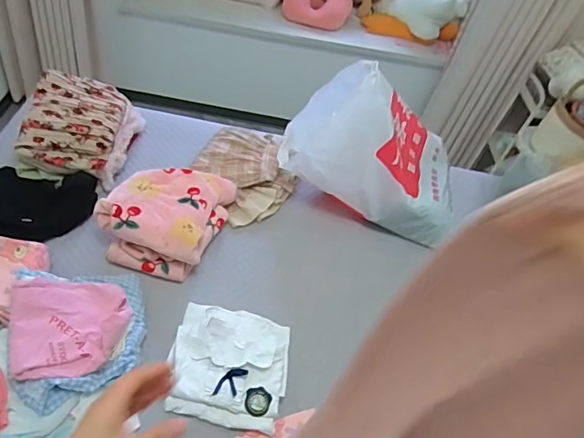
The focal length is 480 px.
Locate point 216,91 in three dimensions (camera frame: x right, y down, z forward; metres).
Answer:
(-0.403, -0.638, 2.483)

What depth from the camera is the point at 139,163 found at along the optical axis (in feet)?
4.581

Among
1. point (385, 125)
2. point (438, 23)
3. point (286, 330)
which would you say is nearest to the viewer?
point (286, 330)

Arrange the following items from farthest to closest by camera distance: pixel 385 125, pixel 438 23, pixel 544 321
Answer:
pixel 438 23, pixel 385 125, pixel 544 321

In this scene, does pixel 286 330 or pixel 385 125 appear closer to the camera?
pixel 286 330

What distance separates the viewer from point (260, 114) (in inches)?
100.20

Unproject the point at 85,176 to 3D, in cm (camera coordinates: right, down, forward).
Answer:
(-54.6, -10.9, 120.8)

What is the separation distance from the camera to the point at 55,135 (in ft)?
3.950

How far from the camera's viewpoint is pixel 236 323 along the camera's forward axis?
104.6cm

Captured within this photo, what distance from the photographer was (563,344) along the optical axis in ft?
0.900

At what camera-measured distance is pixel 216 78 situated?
2.439m

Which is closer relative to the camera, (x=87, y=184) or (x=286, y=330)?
(x=286, y=330)

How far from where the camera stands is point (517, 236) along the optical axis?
10.42 inches

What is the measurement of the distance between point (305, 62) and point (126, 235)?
1590 millimetres

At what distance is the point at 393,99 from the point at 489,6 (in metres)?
0.972

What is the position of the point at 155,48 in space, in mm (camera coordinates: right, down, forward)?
(-658, -796, 2280)

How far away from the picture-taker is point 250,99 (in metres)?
2.482

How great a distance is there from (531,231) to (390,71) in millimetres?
2168

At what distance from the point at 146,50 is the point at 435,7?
126.8cm

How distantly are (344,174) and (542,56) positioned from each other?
116.5 cm

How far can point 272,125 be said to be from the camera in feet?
8.531

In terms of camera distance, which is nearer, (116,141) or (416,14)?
(116,141)

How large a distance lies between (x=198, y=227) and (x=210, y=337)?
263mm
